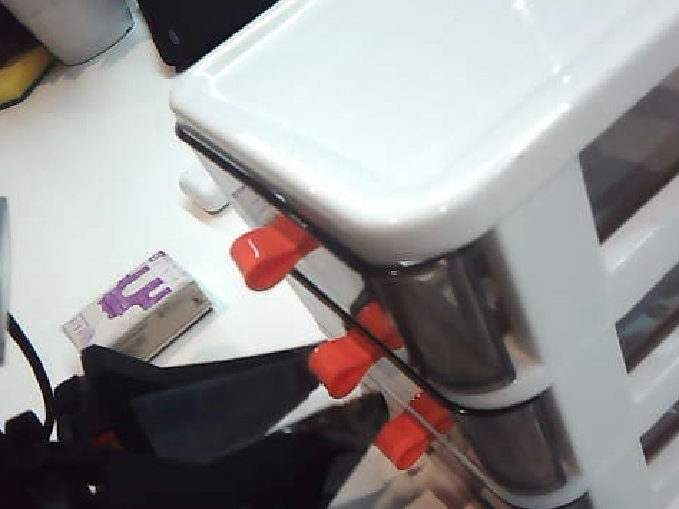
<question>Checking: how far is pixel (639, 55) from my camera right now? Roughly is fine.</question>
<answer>5 inches</answer>
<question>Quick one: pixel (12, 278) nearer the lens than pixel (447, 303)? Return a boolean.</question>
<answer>false</answer>
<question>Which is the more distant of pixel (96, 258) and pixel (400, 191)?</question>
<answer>pixel (96, 258)</answer>
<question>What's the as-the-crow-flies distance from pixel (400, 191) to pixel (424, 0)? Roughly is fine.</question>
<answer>3 inches</answer>
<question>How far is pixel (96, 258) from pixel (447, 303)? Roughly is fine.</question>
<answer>16 inches</answer>
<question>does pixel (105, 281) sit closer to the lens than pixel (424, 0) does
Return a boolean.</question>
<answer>false</answer>
